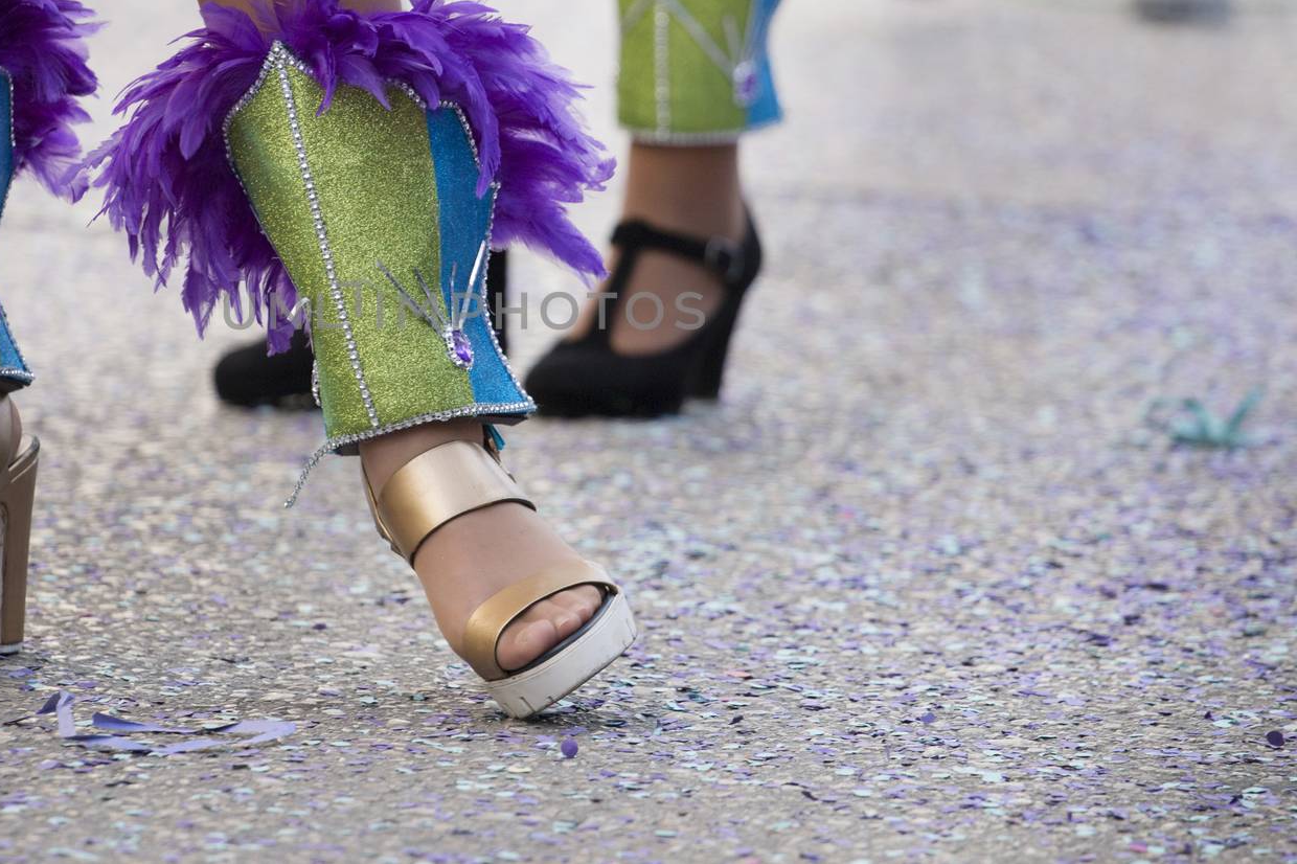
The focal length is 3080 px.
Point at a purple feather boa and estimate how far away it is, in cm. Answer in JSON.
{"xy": [360, 52], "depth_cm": 158.7}
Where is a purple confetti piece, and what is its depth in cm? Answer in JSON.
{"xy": [133, 726], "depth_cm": 154.4}
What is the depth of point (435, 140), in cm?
161.3
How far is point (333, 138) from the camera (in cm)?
159.5
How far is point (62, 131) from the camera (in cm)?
173.7
